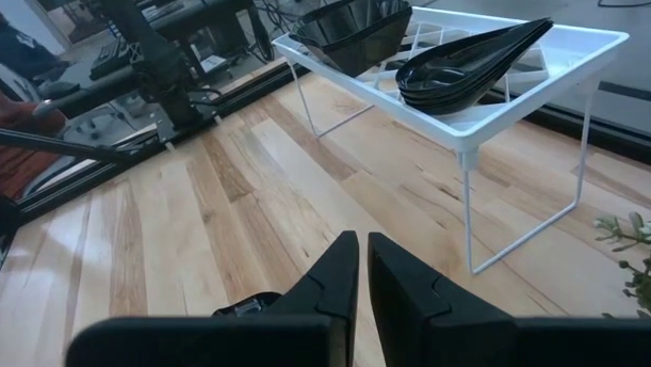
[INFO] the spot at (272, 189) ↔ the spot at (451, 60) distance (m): 0.290
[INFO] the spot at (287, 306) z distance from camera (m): 0.061
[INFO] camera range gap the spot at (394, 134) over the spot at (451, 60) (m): 0.229
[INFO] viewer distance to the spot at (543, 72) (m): 0.230
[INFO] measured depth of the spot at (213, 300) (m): 0.349
